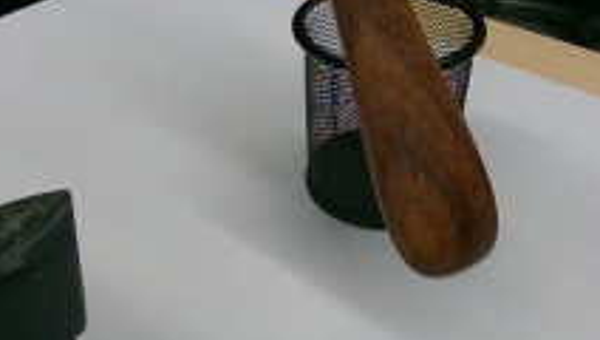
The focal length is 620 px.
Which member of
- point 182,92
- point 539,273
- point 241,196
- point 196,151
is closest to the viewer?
point 539,273

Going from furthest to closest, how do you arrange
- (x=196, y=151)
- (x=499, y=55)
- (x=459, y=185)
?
(x=499, y=55) → (x=196, y=151) → (x=459, y=185)

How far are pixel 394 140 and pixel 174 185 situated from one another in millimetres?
225

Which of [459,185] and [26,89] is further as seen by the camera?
[26,89]

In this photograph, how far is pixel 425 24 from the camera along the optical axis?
0.320m

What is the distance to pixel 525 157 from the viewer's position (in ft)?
1.178

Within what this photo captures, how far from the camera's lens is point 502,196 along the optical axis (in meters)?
0.334

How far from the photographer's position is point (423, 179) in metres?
0.147

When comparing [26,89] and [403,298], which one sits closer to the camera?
[403,298]

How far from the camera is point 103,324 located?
28.1 centimetres

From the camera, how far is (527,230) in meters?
0.313

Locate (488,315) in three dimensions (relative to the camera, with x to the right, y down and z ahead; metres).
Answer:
(0.085, 0.066, 0.275)

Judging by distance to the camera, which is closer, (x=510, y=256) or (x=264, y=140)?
(x=510, y=256)

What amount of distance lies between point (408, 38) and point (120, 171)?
254 mm

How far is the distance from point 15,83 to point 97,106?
0.237 feet

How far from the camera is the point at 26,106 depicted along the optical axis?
0.417 meters

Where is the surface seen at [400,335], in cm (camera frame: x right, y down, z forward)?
(4.4, 7.3, 26.8)

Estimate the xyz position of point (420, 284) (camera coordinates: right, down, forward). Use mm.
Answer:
(57, 54, 290)

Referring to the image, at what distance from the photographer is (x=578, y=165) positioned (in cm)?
35.1

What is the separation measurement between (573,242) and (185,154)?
22.3cm

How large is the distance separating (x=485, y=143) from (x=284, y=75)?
14.9 centimetres

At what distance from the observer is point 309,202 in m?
0.337

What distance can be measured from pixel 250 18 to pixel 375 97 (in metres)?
0.379
